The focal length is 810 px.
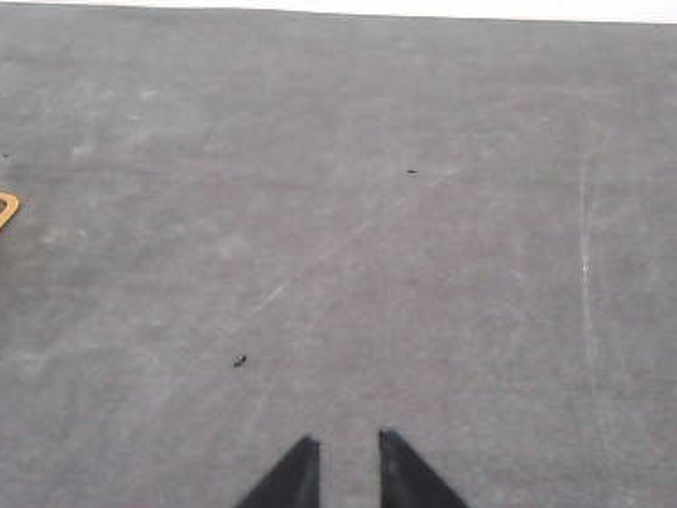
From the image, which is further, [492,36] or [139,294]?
[492,36]

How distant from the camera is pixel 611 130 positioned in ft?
1.658

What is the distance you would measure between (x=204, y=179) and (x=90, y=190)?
58 mm

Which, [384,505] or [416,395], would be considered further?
[416,395]

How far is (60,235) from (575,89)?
35.7 centimetres

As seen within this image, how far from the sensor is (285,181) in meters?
0.440

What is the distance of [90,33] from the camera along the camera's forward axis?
2.084 feet

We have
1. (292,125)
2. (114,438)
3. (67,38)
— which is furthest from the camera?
(67,38)

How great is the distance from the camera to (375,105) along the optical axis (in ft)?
1.739

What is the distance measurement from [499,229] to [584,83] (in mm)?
221

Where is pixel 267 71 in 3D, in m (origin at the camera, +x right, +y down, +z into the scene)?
(-0.050, -0.129, 0.576)

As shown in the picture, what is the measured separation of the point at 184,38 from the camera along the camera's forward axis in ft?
2.061

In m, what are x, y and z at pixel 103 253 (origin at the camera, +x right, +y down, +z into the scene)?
(-0.108, 0.000, 0.377)

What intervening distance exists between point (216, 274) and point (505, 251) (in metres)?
0.136

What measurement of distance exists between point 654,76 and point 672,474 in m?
0.390

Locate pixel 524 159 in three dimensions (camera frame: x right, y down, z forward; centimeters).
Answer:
(10.7, -5.4, 46.8)

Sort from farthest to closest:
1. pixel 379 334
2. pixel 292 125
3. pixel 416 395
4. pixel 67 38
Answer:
1. pixel 67 38
2. pixel 292 125
3. pixel 379 334
4. pixel 416 395

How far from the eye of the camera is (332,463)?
272 mm

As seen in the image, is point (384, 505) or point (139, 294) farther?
point (139, 294)

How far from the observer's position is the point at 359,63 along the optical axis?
0.595 meters

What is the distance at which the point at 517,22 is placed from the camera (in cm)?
68.9

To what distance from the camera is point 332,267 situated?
371mm

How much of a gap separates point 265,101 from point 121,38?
0.534 ft
